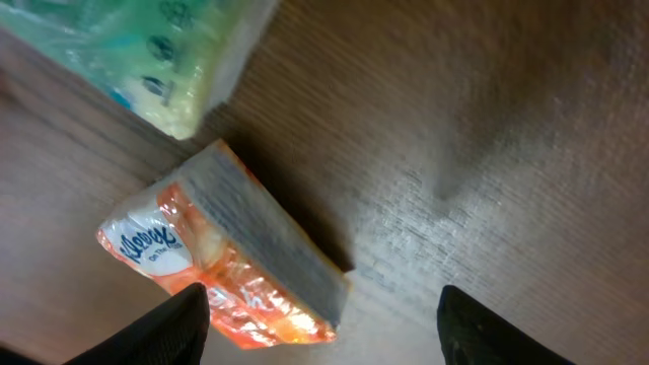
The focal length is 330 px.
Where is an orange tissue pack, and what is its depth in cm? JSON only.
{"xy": [238, 268], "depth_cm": 9.2}
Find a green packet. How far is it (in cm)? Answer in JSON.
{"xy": [153, 51], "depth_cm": 5.8}
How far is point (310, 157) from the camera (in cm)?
10.0
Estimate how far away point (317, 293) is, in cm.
10.7
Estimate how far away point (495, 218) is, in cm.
9.8
